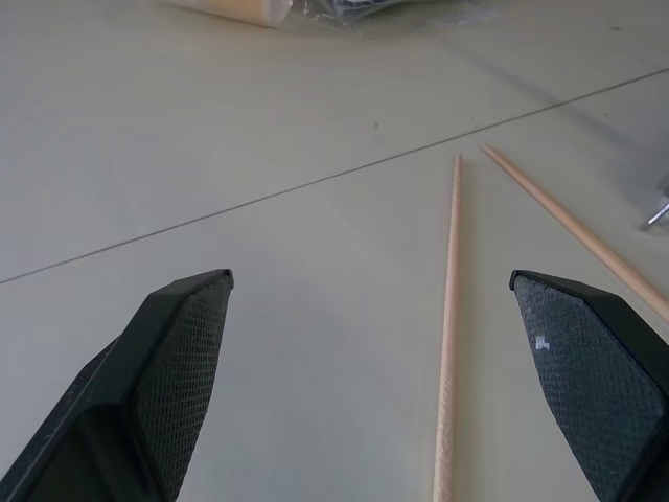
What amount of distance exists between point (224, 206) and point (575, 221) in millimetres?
211

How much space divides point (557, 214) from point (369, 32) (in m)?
0.245

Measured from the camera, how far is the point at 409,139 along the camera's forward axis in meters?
0.292

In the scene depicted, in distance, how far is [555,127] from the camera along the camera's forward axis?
1.009 ft

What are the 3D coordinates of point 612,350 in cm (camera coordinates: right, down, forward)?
(4.5, 1.6, 6.7)

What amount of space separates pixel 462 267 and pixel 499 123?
14.6 centimetres

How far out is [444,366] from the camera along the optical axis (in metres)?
0.186

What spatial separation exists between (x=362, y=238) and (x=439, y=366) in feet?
0.271

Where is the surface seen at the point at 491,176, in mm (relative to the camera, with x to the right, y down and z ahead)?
(104, -50, 271)

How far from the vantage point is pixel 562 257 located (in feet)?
0.761

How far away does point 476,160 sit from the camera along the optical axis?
0.920ft

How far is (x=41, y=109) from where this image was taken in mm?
292

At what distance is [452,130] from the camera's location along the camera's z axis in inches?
11.83

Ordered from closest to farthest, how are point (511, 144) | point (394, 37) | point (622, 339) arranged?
point (622, 339) < point (511, 144) < point (394, 37)

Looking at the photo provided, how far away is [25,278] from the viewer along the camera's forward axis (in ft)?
0.686

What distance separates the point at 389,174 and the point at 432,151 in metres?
0.040

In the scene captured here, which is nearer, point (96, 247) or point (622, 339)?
point (622, 339)

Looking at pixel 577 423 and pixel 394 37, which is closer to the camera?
pixel 577 423

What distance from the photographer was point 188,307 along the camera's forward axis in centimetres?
7.7

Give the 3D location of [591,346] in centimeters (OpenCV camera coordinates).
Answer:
(4.5, 1.7, 7.2)

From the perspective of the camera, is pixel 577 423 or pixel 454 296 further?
pixel 454 296

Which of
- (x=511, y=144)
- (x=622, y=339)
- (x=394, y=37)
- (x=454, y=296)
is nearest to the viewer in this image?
(x=622, y=339)

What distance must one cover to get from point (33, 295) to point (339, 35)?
32.0cm
